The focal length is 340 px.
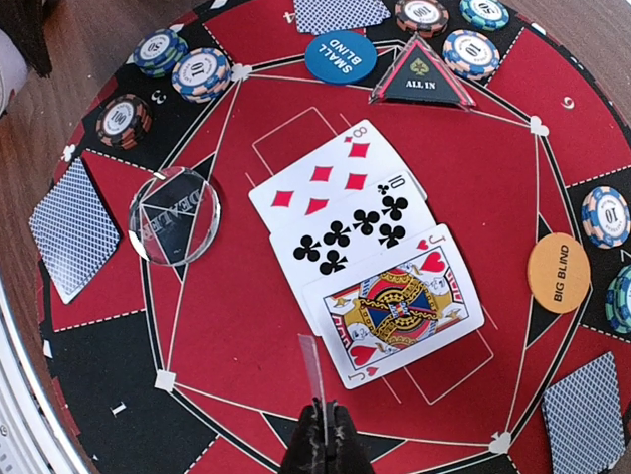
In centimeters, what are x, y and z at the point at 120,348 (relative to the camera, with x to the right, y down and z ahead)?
(-12.4, 7.1, 18.4)

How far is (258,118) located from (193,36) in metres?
0.105

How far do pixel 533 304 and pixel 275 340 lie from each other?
15.0 centimetres

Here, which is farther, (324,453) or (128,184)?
(128,184)

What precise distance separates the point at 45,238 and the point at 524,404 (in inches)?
13.46

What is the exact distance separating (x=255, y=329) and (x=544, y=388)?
17.5cm

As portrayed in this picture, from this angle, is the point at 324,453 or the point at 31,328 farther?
the point at 31,328

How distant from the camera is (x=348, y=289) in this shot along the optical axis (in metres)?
0.175

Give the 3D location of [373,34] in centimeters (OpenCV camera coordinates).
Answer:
(4.1, -14.4, 21.2)

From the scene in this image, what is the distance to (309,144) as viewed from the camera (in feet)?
0.653

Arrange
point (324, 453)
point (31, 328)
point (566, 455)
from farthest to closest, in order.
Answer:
point (31, 328), point (566, 455), point (324, 453)

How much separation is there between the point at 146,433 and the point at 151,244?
121 mm

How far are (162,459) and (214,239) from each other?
0.146 meters

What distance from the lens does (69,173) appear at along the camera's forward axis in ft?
0.689

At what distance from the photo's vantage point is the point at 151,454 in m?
0.170

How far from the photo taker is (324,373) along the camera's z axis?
17.3 cm

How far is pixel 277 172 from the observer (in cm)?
19.7

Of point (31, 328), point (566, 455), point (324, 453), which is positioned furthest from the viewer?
point (31, 328)

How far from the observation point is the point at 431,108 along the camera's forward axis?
197mm

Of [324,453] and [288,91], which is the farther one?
[288,91]

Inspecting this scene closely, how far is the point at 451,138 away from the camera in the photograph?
7.57 inches

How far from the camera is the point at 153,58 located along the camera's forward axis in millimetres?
213

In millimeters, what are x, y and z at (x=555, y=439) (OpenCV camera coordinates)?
(145, 124, 147)
